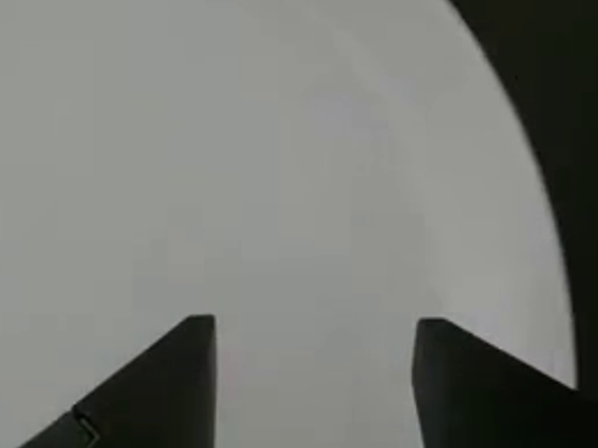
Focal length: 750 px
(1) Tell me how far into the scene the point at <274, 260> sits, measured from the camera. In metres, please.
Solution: About 0.191 metres from the camera.
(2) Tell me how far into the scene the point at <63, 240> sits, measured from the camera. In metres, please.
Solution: About 0.195 metres from the camera.
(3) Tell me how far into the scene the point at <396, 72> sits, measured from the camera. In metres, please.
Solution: About 0.184 metres from the camera.
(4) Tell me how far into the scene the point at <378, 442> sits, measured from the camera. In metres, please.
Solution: About 0.176 metres from the camera.
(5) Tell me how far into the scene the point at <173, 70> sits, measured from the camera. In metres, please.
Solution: About 0.202 metres from the camera.
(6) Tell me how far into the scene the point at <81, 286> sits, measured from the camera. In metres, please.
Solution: About 0.191 metres from the camera.
